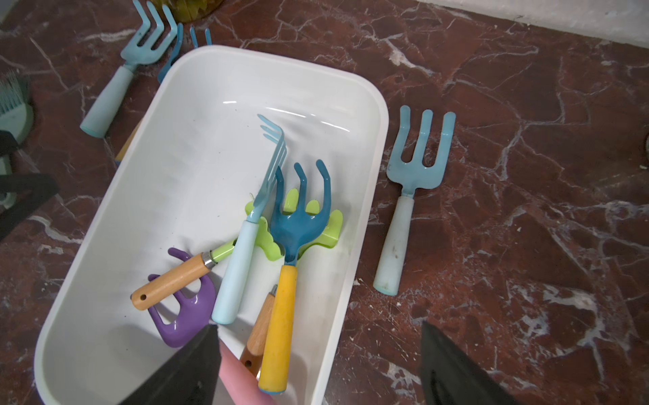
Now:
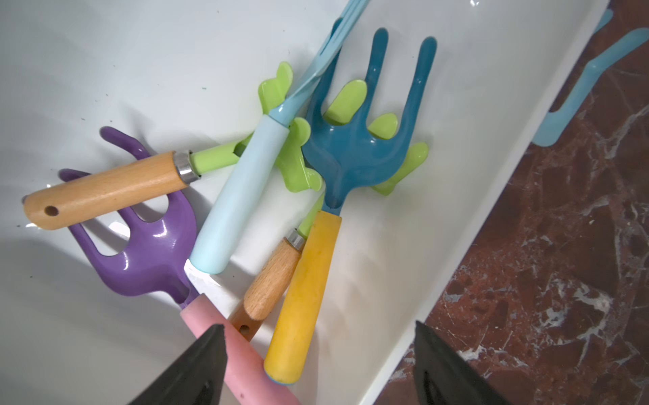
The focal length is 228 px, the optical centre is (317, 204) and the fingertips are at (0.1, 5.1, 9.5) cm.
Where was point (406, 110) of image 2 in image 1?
[324, 195]
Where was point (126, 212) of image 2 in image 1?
[178, 294]
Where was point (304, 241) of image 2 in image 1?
[276, 287]
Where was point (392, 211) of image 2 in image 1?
[340, 258]
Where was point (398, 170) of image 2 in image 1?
[324, 229]
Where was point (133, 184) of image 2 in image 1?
[182, 274]
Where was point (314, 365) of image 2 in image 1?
[302, 390]
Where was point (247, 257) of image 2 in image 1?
[249, 313]
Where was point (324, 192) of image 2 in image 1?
[285, 254]
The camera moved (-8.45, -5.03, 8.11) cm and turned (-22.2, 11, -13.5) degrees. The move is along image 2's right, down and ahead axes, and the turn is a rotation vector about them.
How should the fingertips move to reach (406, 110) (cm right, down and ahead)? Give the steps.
In image 1: (324, 195)
Lens distortion: small
Without the rotation = (324, 195) rotated by (22.2, -11, 13.5) degrees = (292, 97)
Parallax in x = 292 - 406 = -114 px
Pixels from centre = 292 - 317 = -25 px
Depth = (focal length * move right - pixels from centre * move ahead) / parallax = (228 * (-8.45) - (-25) * 8.11) / (-114) = (-1926.6 - (-202.75)) / (-114) = -1723.85 / (-114) = 15.1 cm
Right of the camera ~ 5.9 cm
Down from the camera ~ -5.8 cm
Offset = (right, down, depth) - fingertips = (5.9, -5.8, 15.1) - (0.1, 5.1, 9.5) = (5.8, -10.9, 5.6) cm
Is that point where the fingertips would close? no
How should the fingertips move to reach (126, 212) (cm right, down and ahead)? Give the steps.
In image 1: (178, 294)
Lens distortion: small, but non-square pixels can throw off triangulation
Depth by eye ~ 15.1 cm
Right of the camera = (x - centre x) * depth / focal length = (126 - 317) * 15.1 / 228 = -12.6 cm
Down from the camera = (y - centre y) * depth / focal length = (212 - 204) * 15.1 / 228 = 0.5 cm
Offset = (right, down, depth) - fingertips = (-12.6, 0.5, 15.1) - (0.1, 5.1, 9.5) = (-12.7, -4.6, 5.6) cm
Is that point where the fingertips would close? no
